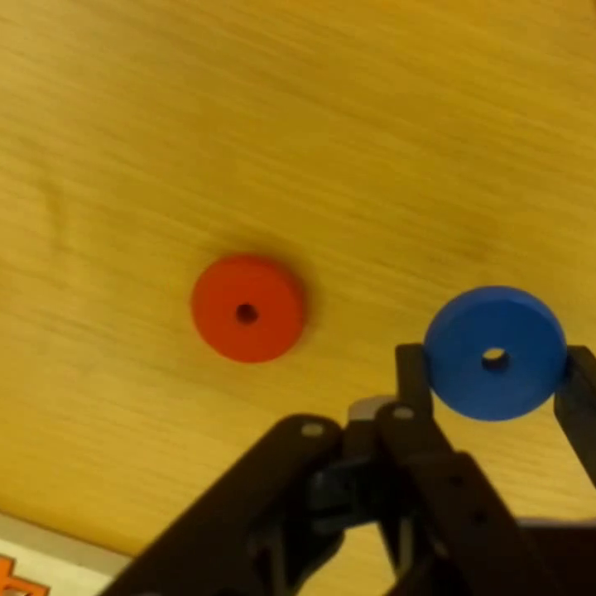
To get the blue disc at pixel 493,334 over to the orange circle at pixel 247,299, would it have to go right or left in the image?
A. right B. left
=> B.
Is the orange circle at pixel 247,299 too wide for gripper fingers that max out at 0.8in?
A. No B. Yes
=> B.
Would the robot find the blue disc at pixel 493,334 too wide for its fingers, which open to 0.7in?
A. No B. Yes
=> B.
